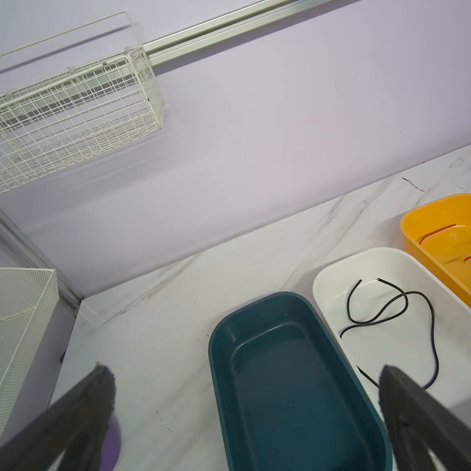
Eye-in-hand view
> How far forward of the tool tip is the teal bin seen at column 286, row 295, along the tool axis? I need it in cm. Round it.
27 centimeters
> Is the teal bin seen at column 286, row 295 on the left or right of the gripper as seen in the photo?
right
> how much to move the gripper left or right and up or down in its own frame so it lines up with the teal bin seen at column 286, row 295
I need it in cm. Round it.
right: 6 centimeters, down: 18 centimeters
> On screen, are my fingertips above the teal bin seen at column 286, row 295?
no
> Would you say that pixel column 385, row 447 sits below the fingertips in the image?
yes
